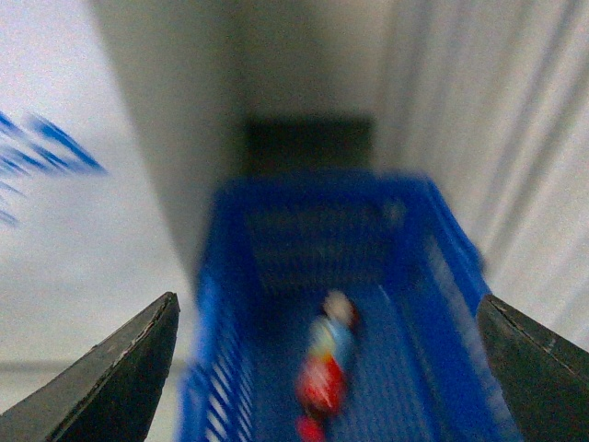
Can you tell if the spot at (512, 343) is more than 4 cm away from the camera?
yep
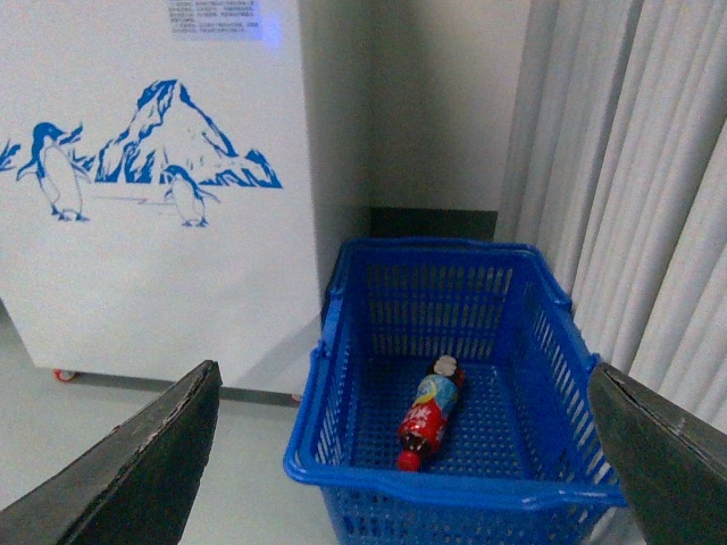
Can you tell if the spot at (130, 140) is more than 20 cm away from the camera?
yep
